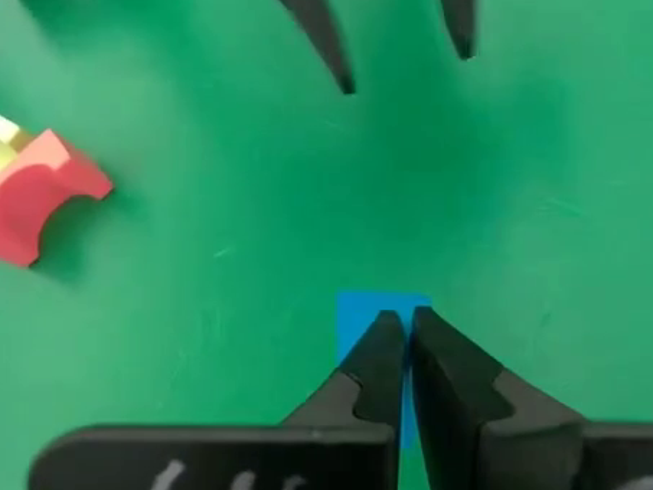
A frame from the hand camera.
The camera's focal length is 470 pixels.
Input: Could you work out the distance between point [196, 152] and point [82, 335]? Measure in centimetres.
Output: 10.1 centimetres.
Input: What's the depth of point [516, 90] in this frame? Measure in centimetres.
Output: 19.3 centimetres.
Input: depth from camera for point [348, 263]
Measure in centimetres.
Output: 18.7 centimetres.
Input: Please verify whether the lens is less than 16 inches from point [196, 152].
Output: Yes.
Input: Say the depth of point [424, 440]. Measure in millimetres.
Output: 85 millimetres.
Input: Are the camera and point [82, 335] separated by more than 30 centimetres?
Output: No.
